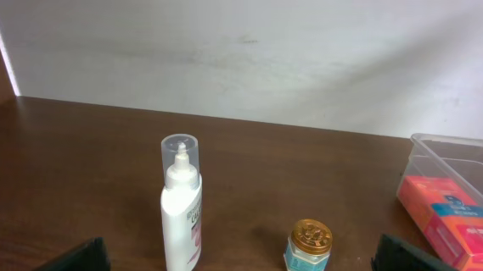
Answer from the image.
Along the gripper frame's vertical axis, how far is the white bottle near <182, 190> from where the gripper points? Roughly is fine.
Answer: Move the gripper 6 centimeters down.
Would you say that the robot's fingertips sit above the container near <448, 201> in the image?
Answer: No.
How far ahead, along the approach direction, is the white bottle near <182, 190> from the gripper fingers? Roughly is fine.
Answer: Looks like 12 centimeters.
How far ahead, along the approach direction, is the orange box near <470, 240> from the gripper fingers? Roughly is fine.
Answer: Looks like 15 centimeters.
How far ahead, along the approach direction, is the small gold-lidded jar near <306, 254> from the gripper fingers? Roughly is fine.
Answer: Looks like 12 centimeters.
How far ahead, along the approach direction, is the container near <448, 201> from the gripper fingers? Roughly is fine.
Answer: Looks like 21 centimeters.
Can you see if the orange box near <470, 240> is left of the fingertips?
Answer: no
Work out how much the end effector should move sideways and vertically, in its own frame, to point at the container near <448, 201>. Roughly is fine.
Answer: Go 26 centimeters right and 13 centimeters down.
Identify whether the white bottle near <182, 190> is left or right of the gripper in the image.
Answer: That's left.
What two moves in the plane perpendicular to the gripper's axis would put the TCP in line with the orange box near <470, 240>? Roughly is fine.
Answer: You'd move 24 centimeters right and 14 centimeters down.
